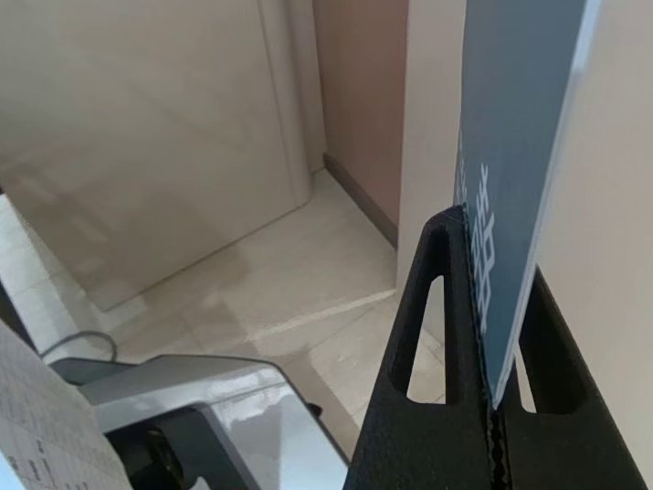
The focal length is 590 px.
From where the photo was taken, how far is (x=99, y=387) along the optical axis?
729 mm

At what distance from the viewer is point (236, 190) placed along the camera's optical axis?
104.5 cm

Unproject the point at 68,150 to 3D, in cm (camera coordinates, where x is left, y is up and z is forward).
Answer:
(32.9, 12.2, 81.8)

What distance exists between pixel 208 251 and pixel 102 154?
0.312m

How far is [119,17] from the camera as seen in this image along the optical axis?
0.732 m

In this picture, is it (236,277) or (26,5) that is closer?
(26,5)

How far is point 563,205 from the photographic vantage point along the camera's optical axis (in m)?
0.510

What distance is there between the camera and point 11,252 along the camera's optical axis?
47.91 inches

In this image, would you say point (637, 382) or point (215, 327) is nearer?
point (637, 382)

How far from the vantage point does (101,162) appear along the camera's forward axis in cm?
86.1

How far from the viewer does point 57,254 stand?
932 millimetres

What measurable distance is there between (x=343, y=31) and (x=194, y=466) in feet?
2.069

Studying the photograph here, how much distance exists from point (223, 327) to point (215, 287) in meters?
0.083

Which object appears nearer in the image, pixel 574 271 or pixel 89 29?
pixel 574 271

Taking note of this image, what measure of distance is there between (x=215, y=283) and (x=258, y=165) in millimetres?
243

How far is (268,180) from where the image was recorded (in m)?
1.077

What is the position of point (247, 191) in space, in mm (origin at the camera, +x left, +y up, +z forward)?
(132, 93, 1066)

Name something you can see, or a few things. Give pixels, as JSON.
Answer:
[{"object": "card", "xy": [520, 156]}]
